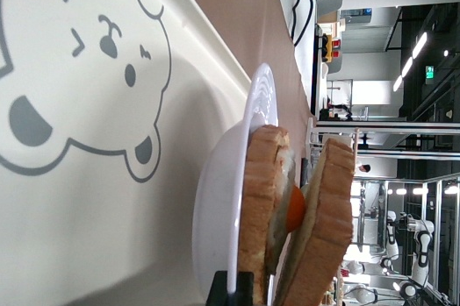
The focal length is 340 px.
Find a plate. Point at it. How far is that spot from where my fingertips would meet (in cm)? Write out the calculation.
Where the fingertips would meet: pixel (233, 303), depth ≈ 16.4 cm
Plate: pixel (219, 186), depth ≈ 16.0 cm
Ahead = object depth − fingertip depth = 16.0 − 16.4 = -0.4 cm
Right of the fingertips ≈ -0.6 cm
Down from the fingertips ≈ -5.7 cm
Straight-line distance = √(ahead² + right² + down²) = √((-0.4)² + (-0.6)² + (-5.7)²) = 5.7 cm
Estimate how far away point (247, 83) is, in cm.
34.5
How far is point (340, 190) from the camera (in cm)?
17.1
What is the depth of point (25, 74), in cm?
10.8
